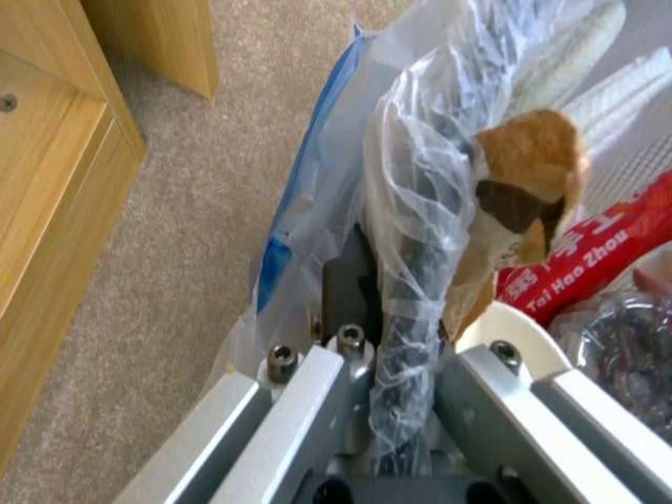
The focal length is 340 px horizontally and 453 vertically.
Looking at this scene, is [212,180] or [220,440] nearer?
[220,440]

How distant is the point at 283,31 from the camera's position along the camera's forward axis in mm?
491

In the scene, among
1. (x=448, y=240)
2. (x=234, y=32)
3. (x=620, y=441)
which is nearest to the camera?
(x=620, y=441)

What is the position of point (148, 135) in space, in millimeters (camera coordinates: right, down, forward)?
(-228, -110, 416)

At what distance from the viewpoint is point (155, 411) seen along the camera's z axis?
13.76 inches

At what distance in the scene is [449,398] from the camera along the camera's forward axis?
98mm

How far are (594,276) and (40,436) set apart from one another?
46.1 cm

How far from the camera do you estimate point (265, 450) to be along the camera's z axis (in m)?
0.070

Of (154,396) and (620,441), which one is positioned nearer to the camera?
(620,441)

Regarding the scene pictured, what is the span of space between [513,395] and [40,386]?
42.1 centimetres

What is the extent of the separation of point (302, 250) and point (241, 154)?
12.36 inches

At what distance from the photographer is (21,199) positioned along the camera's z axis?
284mm

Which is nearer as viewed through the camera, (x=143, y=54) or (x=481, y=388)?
(x=481, y=388)

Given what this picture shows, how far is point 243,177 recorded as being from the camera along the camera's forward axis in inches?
16.86

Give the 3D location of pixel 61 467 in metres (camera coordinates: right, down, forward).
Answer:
(-0.261, 0.153, 0.323)

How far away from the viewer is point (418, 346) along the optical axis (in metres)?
0.099

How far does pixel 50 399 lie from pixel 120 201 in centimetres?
16.5

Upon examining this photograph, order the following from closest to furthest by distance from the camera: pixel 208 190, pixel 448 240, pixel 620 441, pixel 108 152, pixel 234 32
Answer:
1. pixel 620 441
2. pixel 448 240
3. pixel 108 152
4. pixel 208 190
5. pixel 234 32

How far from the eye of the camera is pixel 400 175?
0.335ft

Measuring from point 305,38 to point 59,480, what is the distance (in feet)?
1.598

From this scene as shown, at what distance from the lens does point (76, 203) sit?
31.2 cm

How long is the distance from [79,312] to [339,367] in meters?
0.380

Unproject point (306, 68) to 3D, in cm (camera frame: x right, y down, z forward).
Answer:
(-3.9, -20.0, 48.6)
